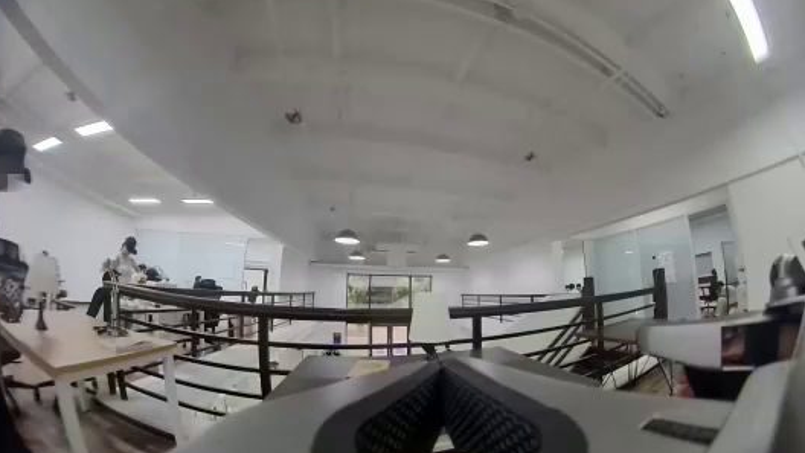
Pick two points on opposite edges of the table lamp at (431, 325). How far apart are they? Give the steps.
True size ≈ 13.3 cm
Edges: (410, 325), (449, 325)
Size in the image = 449 − 410 = 39 px
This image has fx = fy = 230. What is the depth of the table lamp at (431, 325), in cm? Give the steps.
Depth = focal length × true size / size in the image = 230 × 13.3 / 39 = 78.4 cm
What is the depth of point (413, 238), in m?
6.033
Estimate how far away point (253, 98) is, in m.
2.165
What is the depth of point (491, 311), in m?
1.578
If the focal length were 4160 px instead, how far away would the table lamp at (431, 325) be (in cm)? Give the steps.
Depth = focal length × true size / size in the image = 4160 × 13.3 / 39 = 1418.7 cm
